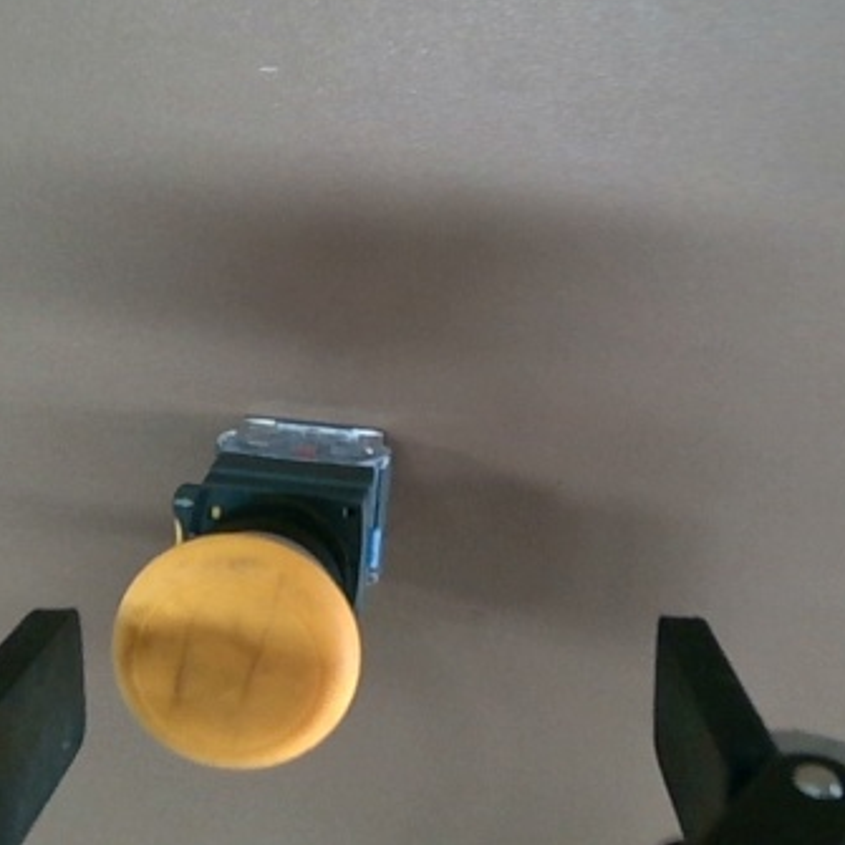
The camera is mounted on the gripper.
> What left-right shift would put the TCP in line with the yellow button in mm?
Left: 21 millimeters
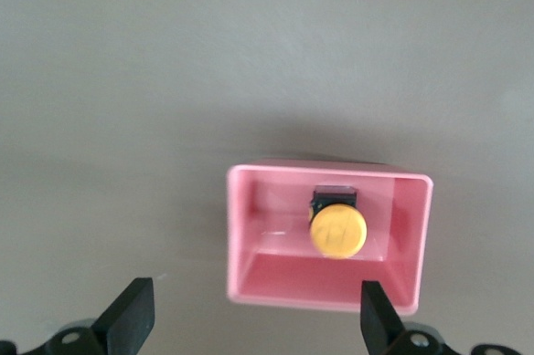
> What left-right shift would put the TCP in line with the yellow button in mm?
Right: 51 millimeters
